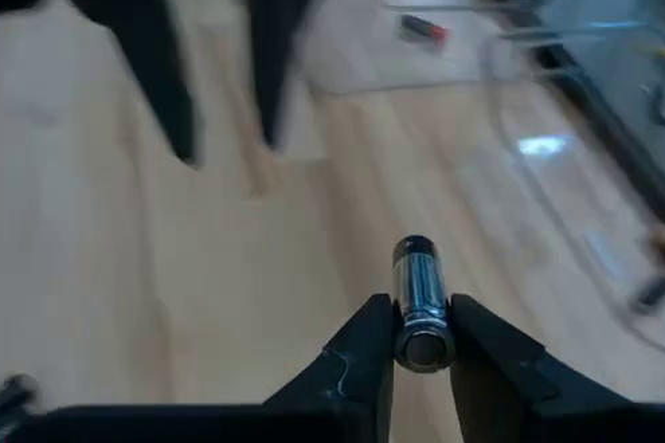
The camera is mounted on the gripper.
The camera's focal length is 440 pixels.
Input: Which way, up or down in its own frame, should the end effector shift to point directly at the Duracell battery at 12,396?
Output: down
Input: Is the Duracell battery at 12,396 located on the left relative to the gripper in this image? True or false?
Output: true
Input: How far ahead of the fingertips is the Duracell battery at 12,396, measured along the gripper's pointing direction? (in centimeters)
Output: 7.9
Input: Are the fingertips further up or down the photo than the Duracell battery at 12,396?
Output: up
